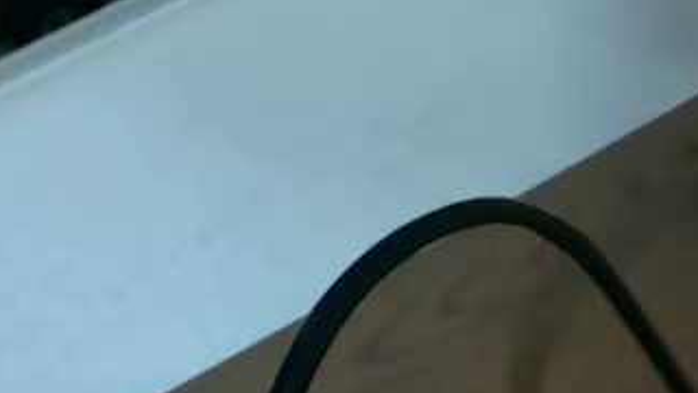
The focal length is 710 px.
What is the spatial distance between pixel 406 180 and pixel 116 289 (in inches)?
12.80

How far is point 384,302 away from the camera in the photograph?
76.1 cm

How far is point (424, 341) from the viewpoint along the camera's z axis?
69.2cm

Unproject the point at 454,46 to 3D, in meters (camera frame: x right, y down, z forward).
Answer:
(0.105, -0.152, 0.744)

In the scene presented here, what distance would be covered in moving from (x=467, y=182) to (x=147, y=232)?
358mm

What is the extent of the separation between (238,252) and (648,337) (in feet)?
1.251

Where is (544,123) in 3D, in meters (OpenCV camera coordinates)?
(0.215, -0.081, 0.826)

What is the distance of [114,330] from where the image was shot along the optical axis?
0.696m

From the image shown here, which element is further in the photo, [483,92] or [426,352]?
[483,92]

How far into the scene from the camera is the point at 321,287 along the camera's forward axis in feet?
2.557

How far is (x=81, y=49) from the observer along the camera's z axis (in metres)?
0.597

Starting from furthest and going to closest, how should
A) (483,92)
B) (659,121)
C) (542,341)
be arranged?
(659,121), (483,92), (542,341)

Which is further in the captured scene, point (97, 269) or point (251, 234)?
point (251, 234)

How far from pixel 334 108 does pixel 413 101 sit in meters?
0.088

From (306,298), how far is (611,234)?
1.042 ft

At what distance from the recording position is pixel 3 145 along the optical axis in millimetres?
592

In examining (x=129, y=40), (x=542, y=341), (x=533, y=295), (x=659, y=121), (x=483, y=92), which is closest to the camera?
(x=129, y=40)

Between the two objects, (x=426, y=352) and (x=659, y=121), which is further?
(x=659, y=121)

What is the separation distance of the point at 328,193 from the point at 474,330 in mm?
199

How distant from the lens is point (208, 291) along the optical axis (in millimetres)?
725

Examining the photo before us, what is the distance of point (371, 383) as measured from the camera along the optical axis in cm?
66.9

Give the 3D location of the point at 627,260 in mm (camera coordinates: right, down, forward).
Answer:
(259, 61, 701)

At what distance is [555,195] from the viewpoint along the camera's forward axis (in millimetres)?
823
